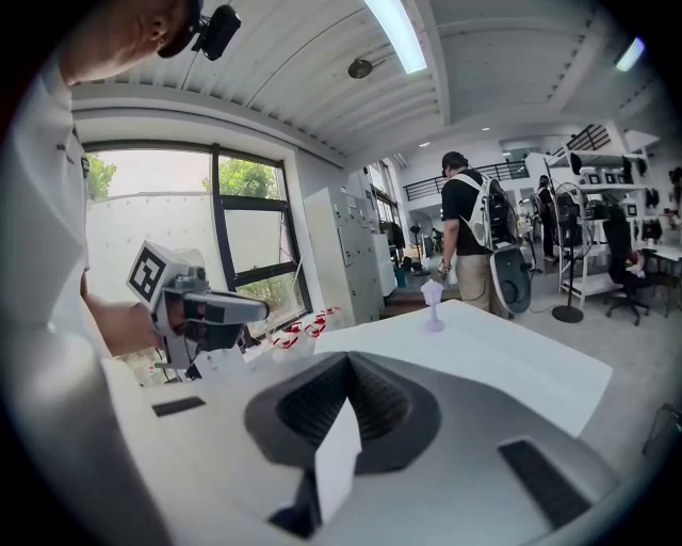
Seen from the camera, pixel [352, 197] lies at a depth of 202.0 centimetres.
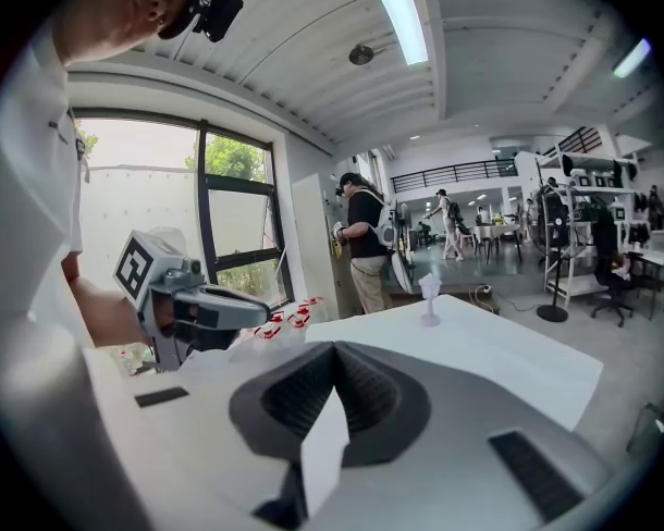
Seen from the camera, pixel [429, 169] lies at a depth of 600.4 centimetres.
